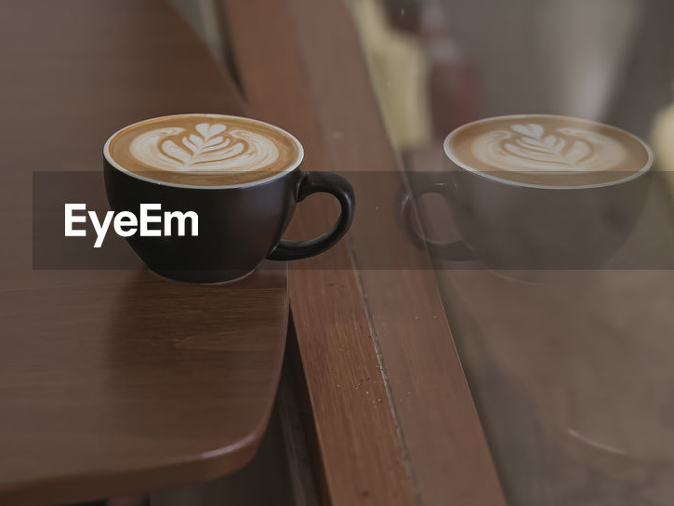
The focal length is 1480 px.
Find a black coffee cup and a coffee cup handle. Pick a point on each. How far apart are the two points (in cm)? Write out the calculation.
Black coffee cup: pixel (226, 219), depth: about 70.7 cm
Coffee cup handle: pixel (334, 232), depth: about 74.3 cm
Offset across the image: about 5.5 cm
Depth offset = 74.3 - 70.7 = 3.6 cm
Distance = sqrt(offset across the image^2 + depth offset^2) = sqrt(5.5^2 + 3.6^2) = 6.6 cm
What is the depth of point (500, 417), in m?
0.73
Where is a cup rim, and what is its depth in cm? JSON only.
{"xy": [206, 187], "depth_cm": 69.7}
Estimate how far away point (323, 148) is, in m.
0.97
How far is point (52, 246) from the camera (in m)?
0.76
